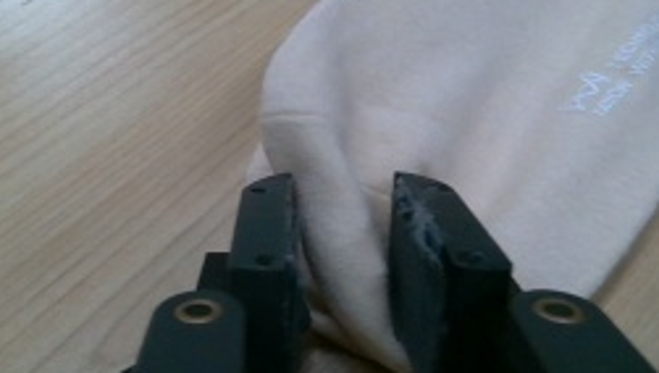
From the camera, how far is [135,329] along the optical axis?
10.5cm

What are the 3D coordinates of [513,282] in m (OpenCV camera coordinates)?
(0.024, 0.013, 0.076)

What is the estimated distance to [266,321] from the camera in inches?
2.88

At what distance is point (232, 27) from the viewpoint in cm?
14.8

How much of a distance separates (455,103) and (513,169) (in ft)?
0.056

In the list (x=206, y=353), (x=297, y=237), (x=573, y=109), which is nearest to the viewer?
(x=206, y=353)

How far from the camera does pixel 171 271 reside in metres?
0.112

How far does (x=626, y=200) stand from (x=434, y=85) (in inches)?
1.62

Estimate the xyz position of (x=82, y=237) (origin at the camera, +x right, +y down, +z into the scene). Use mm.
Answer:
(-52, 11, 115)

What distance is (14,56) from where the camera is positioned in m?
0.140

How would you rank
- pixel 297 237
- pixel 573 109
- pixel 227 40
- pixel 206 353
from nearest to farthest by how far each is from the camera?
pixel 206 353, pixel 297 237, pixel 573 109, pixel 227 40

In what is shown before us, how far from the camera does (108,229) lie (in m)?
0.116

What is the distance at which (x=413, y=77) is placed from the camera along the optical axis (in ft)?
0.378

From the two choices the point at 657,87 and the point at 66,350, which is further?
the point at 657,87

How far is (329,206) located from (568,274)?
0.042 metres

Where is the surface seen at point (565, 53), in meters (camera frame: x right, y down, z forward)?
(0.050, -0.028, 0.127)

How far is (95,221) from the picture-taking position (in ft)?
0.382

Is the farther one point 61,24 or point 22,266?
point 61,24

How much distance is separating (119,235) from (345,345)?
0.053m

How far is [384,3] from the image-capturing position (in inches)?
4.77

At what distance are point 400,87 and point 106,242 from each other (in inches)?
2.64

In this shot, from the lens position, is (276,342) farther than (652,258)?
No
